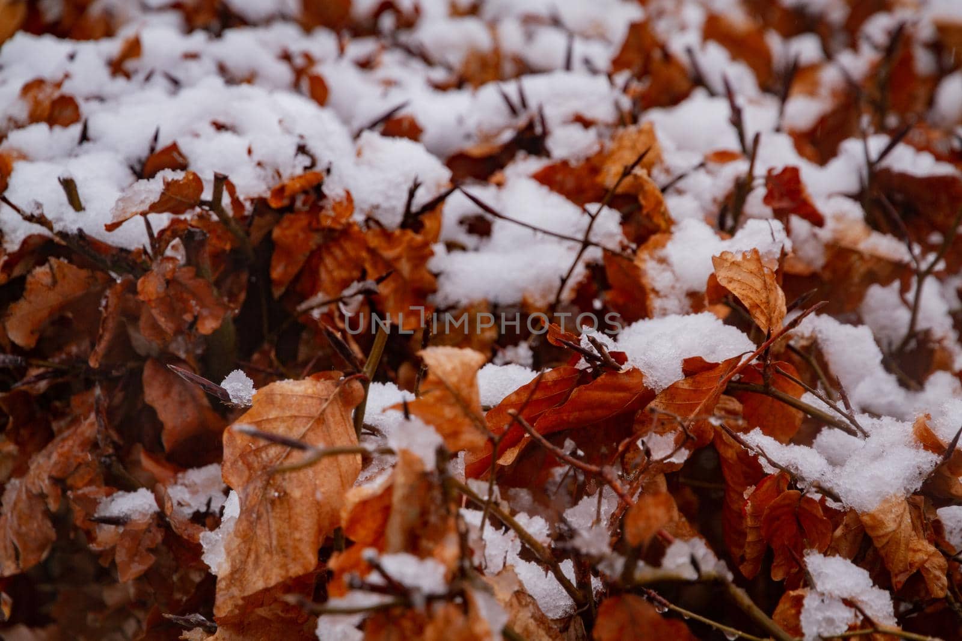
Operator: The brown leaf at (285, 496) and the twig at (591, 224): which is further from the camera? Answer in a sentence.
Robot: Of the two, the brown leaf at (285, 496) and the twig at (591, 224), the farther is the twig.
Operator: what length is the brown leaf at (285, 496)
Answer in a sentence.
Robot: Measured end to end, the brown leaf at (285, 496) is approximately 6 centimeters.
